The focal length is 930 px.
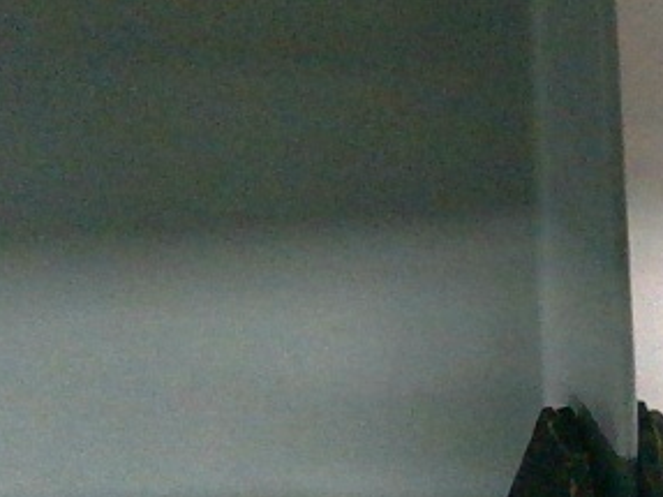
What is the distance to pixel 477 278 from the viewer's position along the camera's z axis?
105 mm

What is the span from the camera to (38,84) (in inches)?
4.92

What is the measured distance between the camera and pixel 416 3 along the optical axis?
0.370ft

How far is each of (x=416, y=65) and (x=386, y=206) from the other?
18 mm

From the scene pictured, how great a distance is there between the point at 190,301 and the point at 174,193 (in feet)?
0.044

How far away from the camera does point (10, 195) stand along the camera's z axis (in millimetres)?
123

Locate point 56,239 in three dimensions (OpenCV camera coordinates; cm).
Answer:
(-3.3, -0.1, 12.0)

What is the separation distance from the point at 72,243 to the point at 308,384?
0.034m

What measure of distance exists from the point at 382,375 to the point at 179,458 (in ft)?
0.084

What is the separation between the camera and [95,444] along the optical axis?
115mm

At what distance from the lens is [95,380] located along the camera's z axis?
0.117 m

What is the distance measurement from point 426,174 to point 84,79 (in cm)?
4.6

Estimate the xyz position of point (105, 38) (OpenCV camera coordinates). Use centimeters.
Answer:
(-2.8, -2.7, 12.3)

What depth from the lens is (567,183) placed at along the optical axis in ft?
0.341

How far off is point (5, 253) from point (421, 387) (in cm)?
5.4

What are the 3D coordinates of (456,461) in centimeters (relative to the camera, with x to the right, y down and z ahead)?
(1.4, 2.4, 10.3)

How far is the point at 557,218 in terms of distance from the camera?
4.08 inches

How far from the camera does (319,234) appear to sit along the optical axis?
0.111 m
